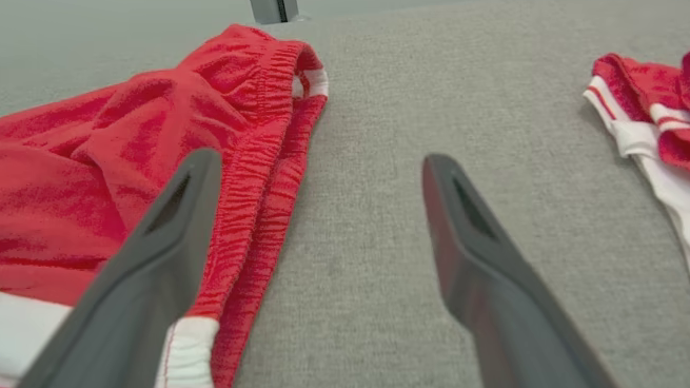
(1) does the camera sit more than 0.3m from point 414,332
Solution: No.
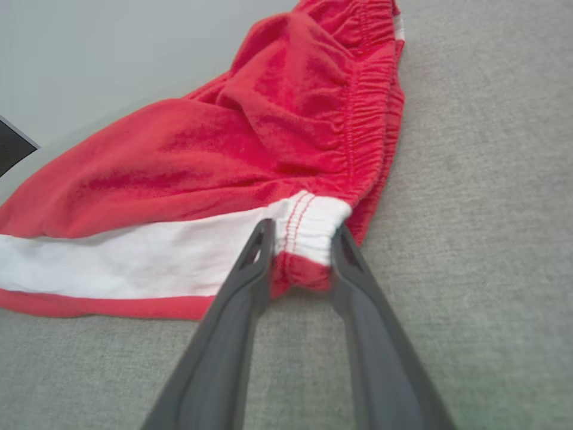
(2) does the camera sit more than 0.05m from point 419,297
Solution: Yes.
